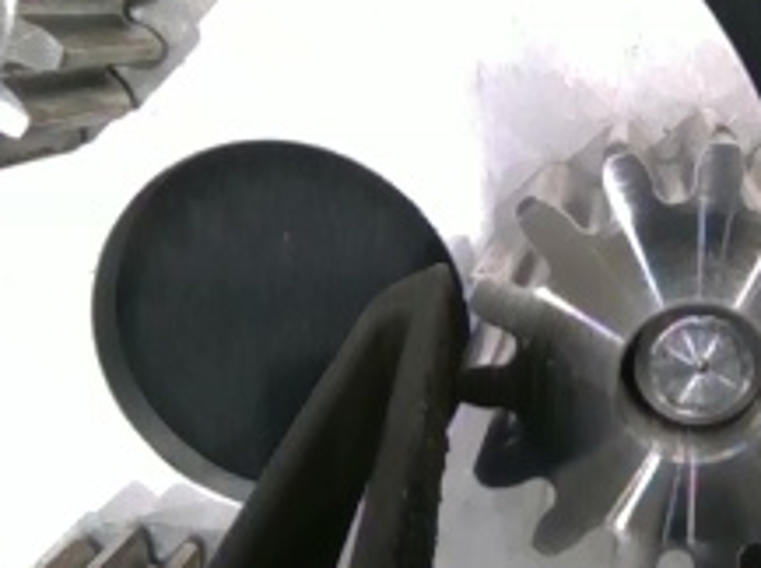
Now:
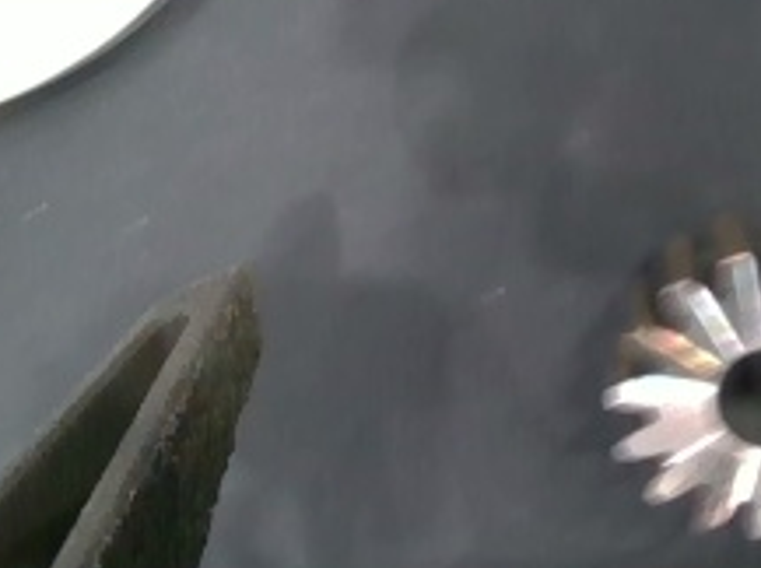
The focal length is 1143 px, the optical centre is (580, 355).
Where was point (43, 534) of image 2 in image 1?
on the gripper
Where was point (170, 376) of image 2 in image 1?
on the gripper
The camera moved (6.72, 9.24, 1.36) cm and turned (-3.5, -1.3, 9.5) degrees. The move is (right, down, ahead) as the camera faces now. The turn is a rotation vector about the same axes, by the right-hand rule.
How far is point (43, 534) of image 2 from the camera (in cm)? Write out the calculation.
In image 1: it moves with the camera, so can't triangulate
Depth: about 9.0 cm
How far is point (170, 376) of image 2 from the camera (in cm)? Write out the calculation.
In image 1: it moves with the camera, so can't triangulate
Depth: about 10.5 cm
